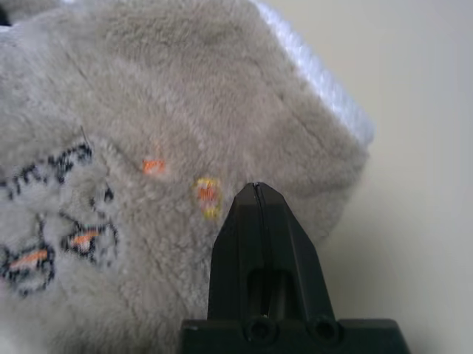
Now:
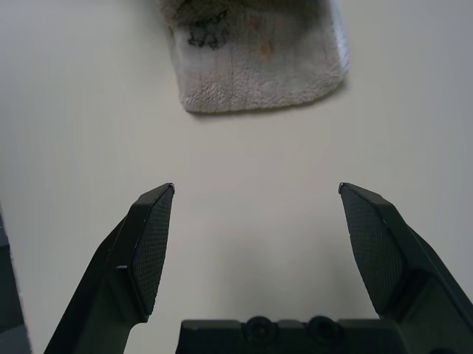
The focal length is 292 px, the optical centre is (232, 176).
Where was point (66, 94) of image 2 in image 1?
out of view
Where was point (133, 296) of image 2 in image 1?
on the gripper
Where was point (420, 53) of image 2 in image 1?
out of view
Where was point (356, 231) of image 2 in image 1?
on the gripper
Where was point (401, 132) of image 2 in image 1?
[372, 24]
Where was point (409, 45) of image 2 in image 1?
out of view
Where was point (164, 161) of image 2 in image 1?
out of view
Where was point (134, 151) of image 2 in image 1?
out of view
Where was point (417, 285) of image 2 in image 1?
on the gripper
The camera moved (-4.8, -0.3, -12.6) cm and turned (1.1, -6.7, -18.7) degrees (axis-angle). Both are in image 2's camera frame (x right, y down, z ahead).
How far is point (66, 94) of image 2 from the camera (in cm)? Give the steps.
Same point in image 1: out of view, so can't triangulate
Estimated depth ≈ 27.2 cm
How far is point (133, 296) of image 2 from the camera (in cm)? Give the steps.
Same point in image 1: it moves with the camera, so can't triangulate
Estimated depth ≈ 8.6 cm
